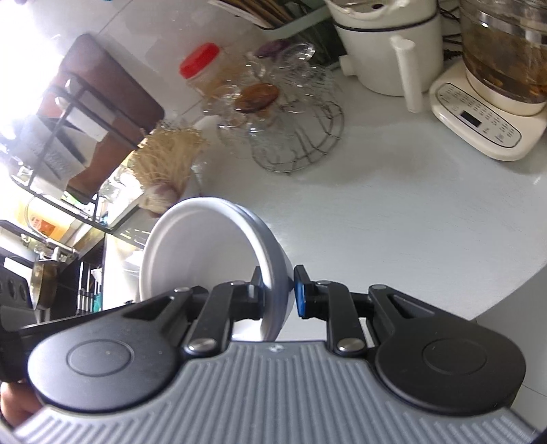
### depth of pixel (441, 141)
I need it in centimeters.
approximately 27.8 centimeters

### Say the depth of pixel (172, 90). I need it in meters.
approximately 0.493 meters

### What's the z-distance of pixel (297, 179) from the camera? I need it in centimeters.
approximately 36.7 centimeters

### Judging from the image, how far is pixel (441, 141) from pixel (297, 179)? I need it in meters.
approximately 0.218 meters

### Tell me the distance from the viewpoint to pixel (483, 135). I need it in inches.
approximately 8.6 inches

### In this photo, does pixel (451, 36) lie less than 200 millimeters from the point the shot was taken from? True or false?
false

